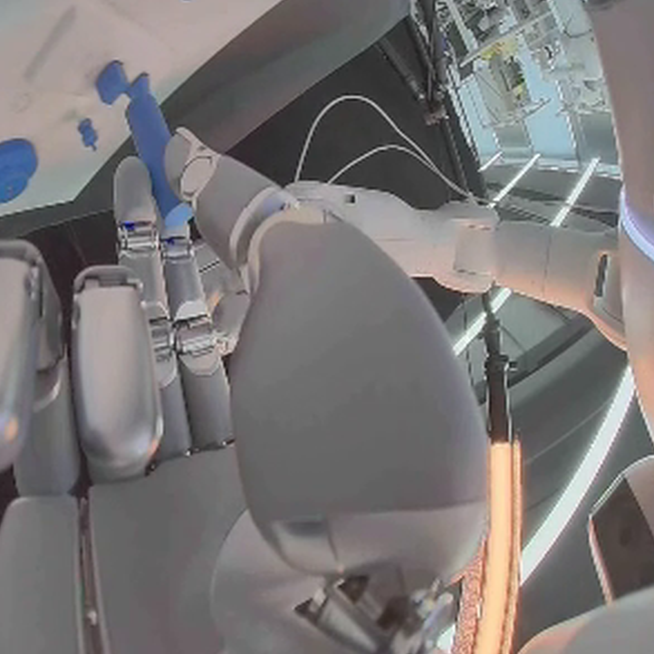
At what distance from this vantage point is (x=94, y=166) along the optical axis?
26.0 centimetres

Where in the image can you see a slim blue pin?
[148, 135]

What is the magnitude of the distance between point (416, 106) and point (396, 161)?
0.404ft

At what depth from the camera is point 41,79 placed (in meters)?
0.103

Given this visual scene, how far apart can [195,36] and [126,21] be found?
81mm

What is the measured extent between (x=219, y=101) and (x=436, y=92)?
532mm

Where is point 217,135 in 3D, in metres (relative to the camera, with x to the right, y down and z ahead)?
(-0.197, -0.291, 0.493)

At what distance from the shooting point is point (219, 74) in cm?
28.8

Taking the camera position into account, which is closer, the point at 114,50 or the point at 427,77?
the point at 114,50

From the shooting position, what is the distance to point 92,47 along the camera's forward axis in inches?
4.59

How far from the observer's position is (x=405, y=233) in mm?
373

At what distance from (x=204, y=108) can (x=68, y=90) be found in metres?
0.245

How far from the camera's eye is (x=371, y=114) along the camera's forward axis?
0.649 metres

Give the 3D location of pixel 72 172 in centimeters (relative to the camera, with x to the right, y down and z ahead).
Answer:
(-27.7, -13.3, 23.3)

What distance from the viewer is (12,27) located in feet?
0.197

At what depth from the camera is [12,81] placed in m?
0.084

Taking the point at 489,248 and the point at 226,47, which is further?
the point at 489,248

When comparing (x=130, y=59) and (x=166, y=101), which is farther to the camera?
(x=166, y=101)
